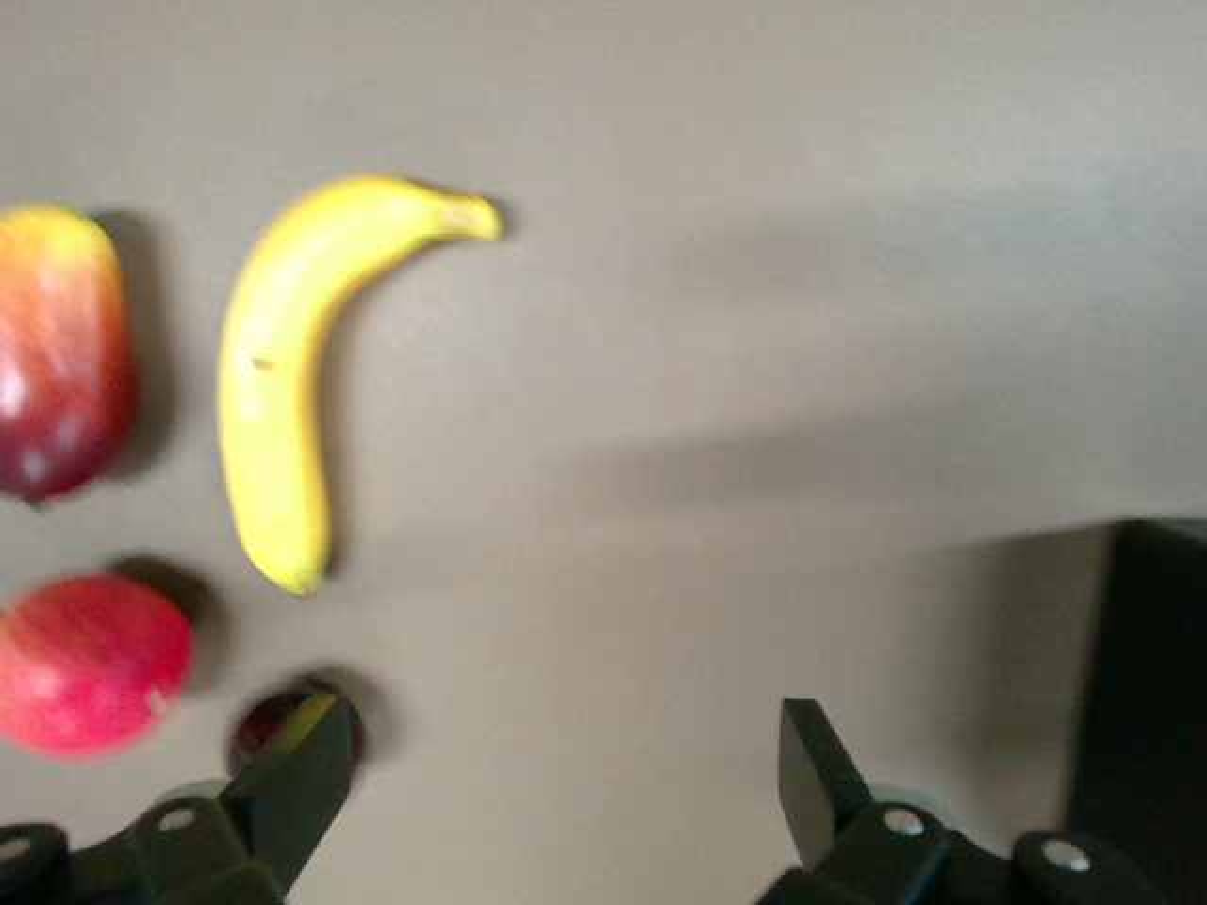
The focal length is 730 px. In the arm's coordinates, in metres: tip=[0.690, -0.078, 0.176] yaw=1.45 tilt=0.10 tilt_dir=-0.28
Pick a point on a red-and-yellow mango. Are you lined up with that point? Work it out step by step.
Red-and-yellow mango: at (59, 349)
Going straight down, the gripper lands at: (593, 523)
Offset right in the image ≈ -0.202 m
Offset up in the image ≈ 0.087 m
Image right, in the arm's axes = (cos(yaw), sin(yaw)) = (cos(1.45), sin(1.45)) = (0.121, 0.993)
Image up, in the arm's axes = (-sin(yaw), cos(yaw)) = (-0.993, 0.121)
Move = offset right × image right + offset up × image up = -0.202 × (0.121, 0.993) + 0.087 × (-0.993, 0.121) = (-0.111, -0.190) m
Target = tip + move = (0.690, -0.078) + (-0.111, -0.190) = (0.579, -0.268) m
Distance to move = √((-0.111)² + (-0.190)²) = 0.220 m
Lined up (within 0.02 m)? 0.220 ≥ 0.02, so no
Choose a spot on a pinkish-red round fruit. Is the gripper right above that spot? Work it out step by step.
Pinkish-red round fruit: at (85, 660)
Going straight down, the gripper lands at: (593, 523)
Offset right in the image ≈ -0.206 m
Offset up in the image ≈ -0.038 m
Image right, in the arm's axes = (cos(yaw), sin(yaw)) = (cos(1.45), sin(1.45)) = (0.121, 0.993)
Image up, in the arm's axes = (-sin(yaw), cos(yaw)) = (-0.993, 0.121)
Move = offset right × image right + offset up × image up = -0.206 × (0.121, 0.993) + (-0.038) × (-0.993, 0.121) = (0.013, -0.209) m
Target = tip + move = (0.690, -0.078) + (0.013, -0.209) = (0.703, -0.287) m
Distance to move = √(0.013² + (-0.209)²) = 0.209 m
Lined up (within 0.02 m)? 0.209 ≥ 0.02, so no
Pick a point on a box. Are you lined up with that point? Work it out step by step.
Box: at (1151, 717)
Going straight down, the gripper lands at: (593, 523)
Offset right in the image ≈ 0.238 m
Offset up in the image ≈ -0.079 m
Image right, in the arm's axes = (cos(yaw), sin(yaw)) = (cos(1.45), sin(1.45)) = (0.121, 0.993)
Image up, in the arm's axes = (-sin(yaw), cos(yaw)) = (-0.993, 0.121)
Move = offset right × image right + offset up × image up = 0.238 × (0.121, 0.993) + (-0.079) × (-0.993, 0.121) = (0.107, 0.227) m
Target = tip + move = (0.690, -0.078) + (0.107, 0.227) = (0.797, 0.149) m
Distance to move = √(0.107² + 0.227²) = 0.251 m
Lined up (within 0.02 m)? 0.251 ≥ 0.02, so no
